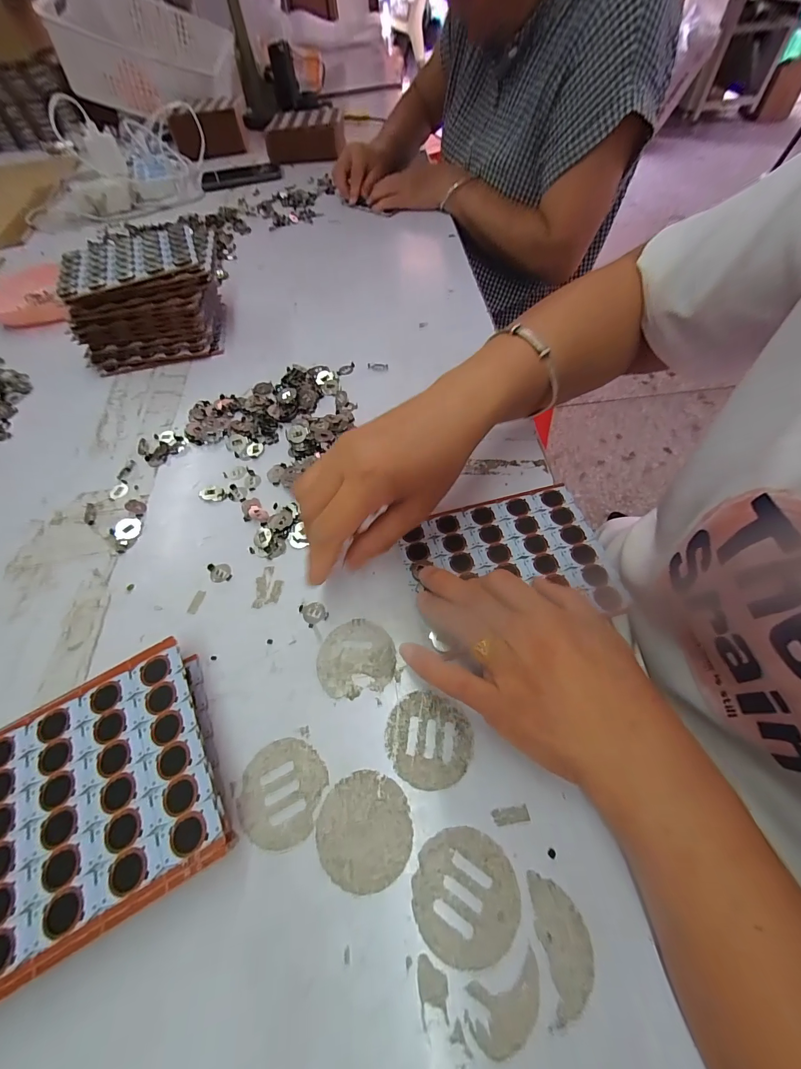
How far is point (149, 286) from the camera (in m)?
0.401
